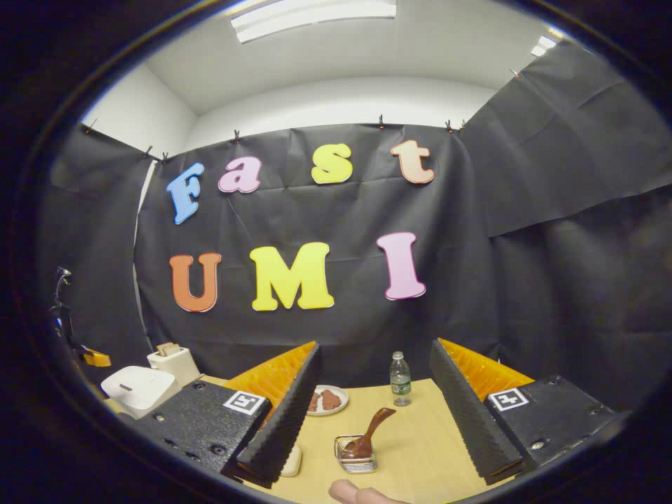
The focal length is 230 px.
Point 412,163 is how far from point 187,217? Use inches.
Approximately 46.2 inches
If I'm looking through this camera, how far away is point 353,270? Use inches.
Approximately 35.7 inches
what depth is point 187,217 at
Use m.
Approximately 0.960 metres
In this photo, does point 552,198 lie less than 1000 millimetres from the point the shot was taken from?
Yes
